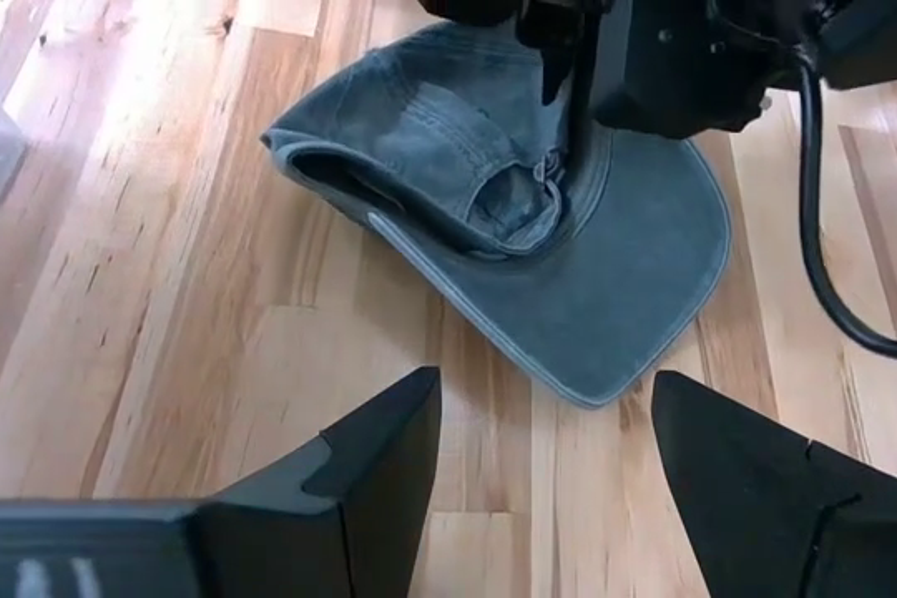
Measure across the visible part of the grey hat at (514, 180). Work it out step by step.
Actual size ~ 21.4 cm
Opposite edges: (364, 58), (687, 321)
Size in the image = sqrt((687 - 364)**2 + (321 - 58)**2) = 417 px
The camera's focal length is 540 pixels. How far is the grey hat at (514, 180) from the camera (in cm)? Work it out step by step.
Depth = focal length * actual size / size in the image = 540 * 21.4 / 417 = 27.7 cm
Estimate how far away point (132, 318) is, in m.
0.23
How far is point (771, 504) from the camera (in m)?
0.07
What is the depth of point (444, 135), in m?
0.28
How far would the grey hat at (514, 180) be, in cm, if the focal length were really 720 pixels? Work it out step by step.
Depth = focal length * actual size / size in the image = 720 * 21.4 / 417 = 36.9 cm
